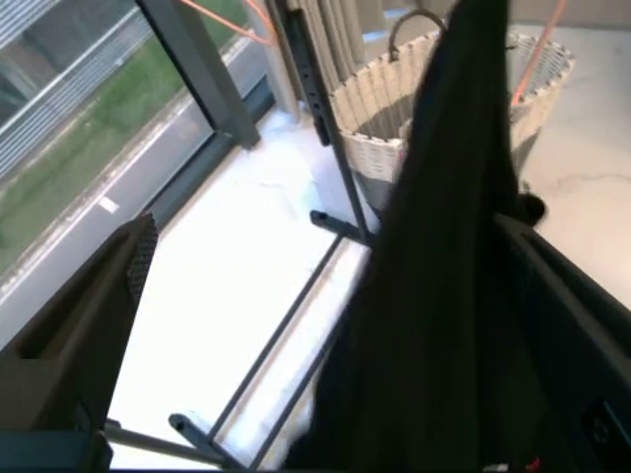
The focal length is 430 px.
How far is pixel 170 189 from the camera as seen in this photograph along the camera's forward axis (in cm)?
162.8

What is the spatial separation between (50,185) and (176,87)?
1.869ft

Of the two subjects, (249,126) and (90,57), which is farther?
(249,126)

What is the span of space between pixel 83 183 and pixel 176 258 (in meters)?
0.399

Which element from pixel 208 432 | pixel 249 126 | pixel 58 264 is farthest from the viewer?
pixel 249 126

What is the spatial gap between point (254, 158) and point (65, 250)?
2.506 feet

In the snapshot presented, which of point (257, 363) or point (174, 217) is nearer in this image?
point (257, 363)

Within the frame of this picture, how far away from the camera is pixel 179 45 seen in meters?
1.403

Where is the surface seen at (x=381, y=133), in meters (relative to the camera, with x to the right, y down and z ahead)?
(0.188, -0.298, 1.267)

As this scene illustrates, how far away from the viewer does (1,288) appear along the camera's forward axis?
1.246m

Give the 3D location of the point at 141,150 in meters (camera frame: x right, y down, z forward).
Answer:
(-0.630, -0.309, 1.504)

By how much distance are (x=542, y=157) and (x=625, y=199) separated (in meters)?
0.260

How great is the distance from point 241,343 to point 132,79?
939mm

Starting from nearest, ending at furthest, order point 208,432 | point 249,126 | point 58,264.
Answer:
point 208,432, point 58,264, point 249,126

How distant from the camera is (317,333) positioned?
4.095 ft

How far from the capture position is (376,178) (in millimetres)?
1040

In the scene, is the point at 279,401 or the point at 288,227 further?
the point at 288,227

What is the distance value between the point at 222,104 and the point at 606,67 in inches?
53.78

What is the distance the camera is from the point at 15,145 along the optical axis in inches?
45.36

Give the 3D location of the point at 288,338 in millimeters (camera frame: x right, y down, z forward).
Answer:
(-83, 301, 1258)

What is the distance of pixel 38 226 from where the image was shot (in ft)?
4.212

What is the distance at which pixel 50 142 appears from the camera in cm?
123.0

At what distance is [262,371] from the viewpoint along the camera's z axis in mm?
1220
